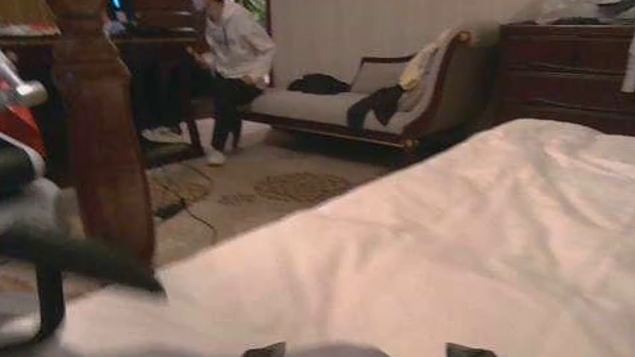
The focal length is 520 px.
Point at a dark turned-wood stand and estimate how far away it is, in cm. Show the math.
Pixel: (90, 71)
Edges: (62, 97), (128, 84)
Span in pixels = √((128 − 62)² + (97 − 84)²) = 67 px
True span ≈ 8.1 cm
Depth = focal length × true span ÷ span in pixels = 520 × 8.1 ÷ 67 = 62.9 cm
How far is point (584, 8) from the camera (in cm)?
255.6
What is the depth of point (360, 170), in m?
3.296
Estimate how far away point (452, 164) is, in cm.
104.3
